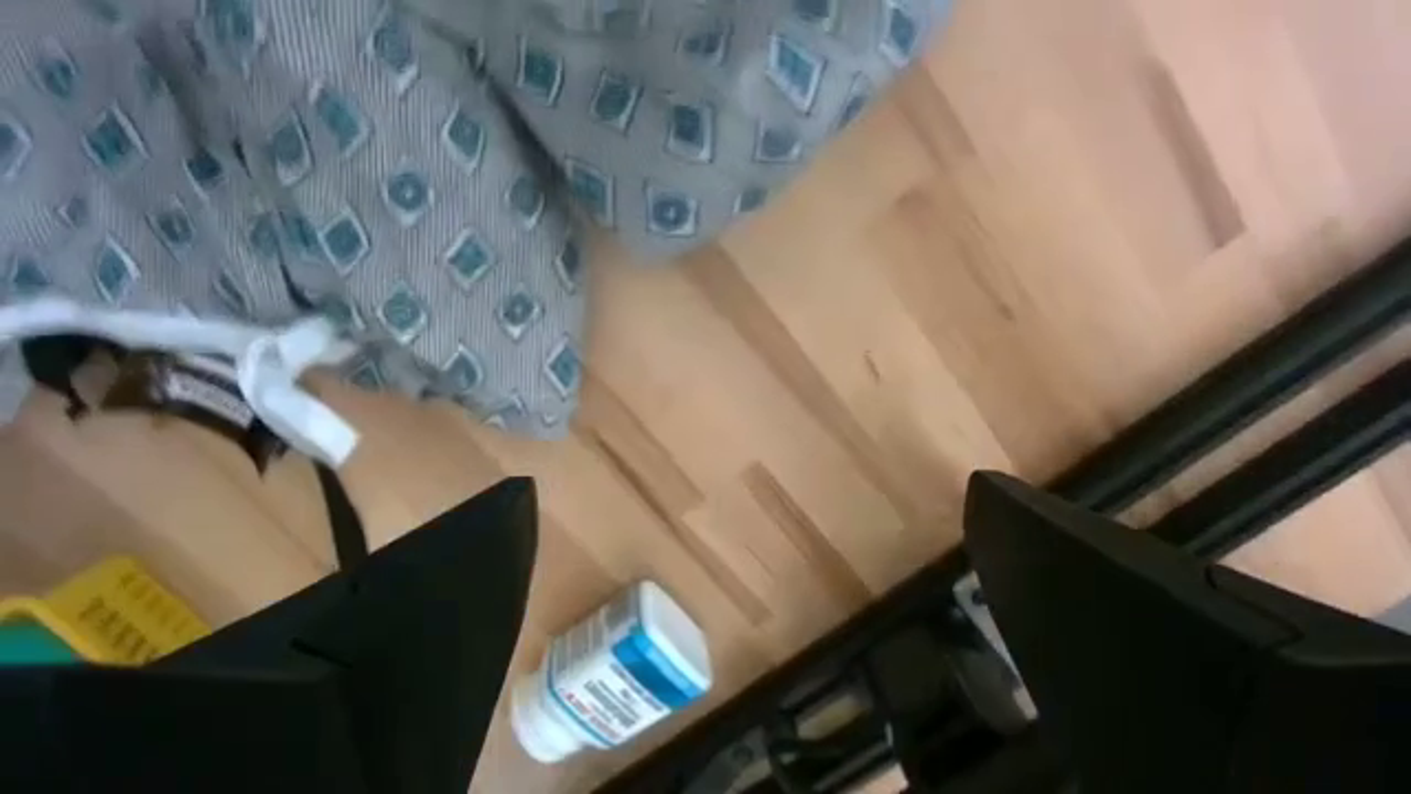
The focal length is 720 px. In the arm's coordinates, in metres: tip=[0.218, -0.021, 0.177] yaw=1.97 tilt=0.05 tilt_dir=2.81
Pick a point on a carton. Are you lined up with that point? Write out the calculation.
Carton: at (128, 612)
Going straight down, the gripper lands at: (716, 292)
Error right in the image ≈ -0.237 m
Error up in the image ≈ -0.120 m
Image right, in the arm's axes = (cos(yaw), sin(yaw)) = (cos(1.97), sin(1.97)) = (-0.389, 0.921)
Image up, in the arm's axes = (-sin(yaw), cos(yaw)) = (-0.921, -0.389)
Move = error right × image right + error up × image up = -0.237 × (-0.389, 0.921) + (-0.120) × (-0.921, -0.389) = (0.203, -0.172) m
Goal = tip + move = (0.218, -0.021) + (0.203, -0.172) = (0.421, -0.193) m
Length of the move = √(0.203² + (-0.172)²) = 0.266 m
Lined up (within 0.02 m)? 0.266 ≥ 0.02, so no
